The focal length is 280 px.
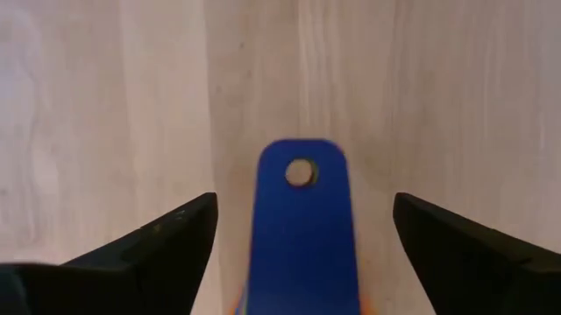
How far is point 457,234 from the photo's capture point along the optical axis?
75 mm

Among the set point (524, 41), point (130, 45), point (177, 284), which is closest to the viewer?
point (177, 284)

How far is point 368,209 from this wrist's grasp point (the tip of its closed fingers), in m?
0.058

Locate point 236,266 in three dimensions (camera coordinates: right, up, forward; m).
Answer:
(-0.027, -0.062, 0.166)

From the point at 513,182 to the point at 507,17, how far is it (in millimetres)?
81

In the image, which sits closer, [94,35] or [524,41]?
[524,41]

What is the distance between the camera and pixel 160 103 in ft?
0.521

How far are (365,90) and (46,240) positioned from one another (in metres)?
0.214

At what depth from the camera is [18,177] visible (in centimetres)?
17.5

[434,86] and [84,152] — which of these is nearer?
[434,86]

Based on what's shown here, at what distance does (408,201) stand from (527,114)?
0.310 ft

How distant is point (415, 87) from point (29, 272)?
0.509ft

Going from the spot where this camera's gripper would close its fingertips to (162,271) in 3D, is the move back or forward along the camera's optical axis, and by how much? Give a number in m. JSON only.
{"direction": "back", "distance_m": 0.042}

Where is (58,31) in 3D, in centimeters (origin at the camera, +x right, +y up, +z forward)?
(-12.8, 7.3, 16.0)

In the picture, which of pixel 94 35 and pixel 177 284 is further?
pixel 94 35

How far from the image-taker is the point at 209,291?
6.71 inches

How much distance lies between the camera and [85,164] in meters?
0.169

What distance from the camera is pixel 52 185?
0.567ft

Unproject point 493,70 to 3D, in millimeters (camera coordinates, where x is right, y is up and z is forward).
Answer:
(104, 44, 138)

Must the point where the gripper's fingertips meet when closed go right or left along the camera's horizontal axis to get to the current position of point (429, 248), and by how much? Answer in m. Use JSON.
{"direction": "right", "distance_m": 0.035}

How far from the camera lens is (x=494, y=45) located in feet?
0.449

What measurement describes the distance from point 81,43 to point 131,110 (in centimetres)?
4.7

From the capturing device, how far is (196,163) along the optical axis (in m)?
0.161

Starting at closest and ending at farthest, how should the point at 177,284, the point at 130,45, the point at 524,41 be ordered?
the point at 177,284 < the point at 524,41 < the point at 130,45

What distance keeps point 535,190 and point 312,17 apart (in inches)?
5.66

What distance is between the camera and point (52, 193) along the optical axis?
0.570 feet

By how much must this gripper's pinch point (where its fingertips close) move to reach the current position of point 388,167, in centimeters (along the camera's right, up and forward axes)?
(4.6, 1.5, 4.0)
